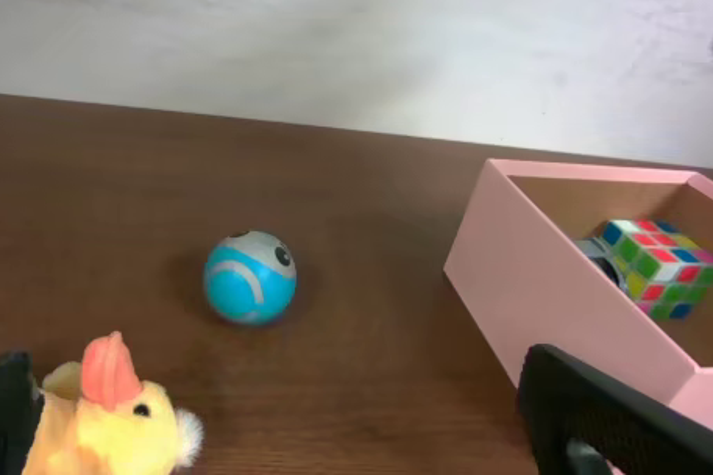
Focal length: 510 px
Question: If the colour cube located at (673, 271) stays put and the blue ball located at (248, 278) is nudged sideways toward it, is the blue ball located at (248, 278) nudged right or left?
Answer: right

Question: Does nudging the blue ball located at (248, 278) on its left side, as the camera sees it, move it closer or farther, relative to the yellow plush duck located at (114, 430)?
Answer: farther

Question: If I add a logo on one half, which half makes it overlap the yellow plush duck located at (114, 430), right or left?
Answer: left

